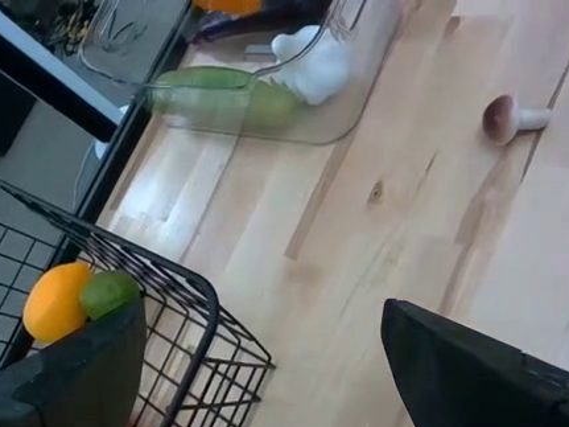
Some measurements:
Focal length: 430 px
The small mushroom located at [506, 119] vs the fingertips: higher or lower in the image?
higher
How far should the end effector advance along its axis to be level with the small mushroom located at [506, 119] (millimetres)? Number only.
173
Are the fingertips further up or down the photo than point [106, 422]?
up
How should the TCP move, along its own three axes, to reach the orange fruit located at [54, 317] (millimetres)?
164 left; 137 down; 236 forward
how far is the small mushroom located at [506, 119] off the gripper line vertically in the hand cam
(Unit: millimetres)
37 up
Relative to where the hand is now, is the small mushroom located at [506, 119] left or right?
right
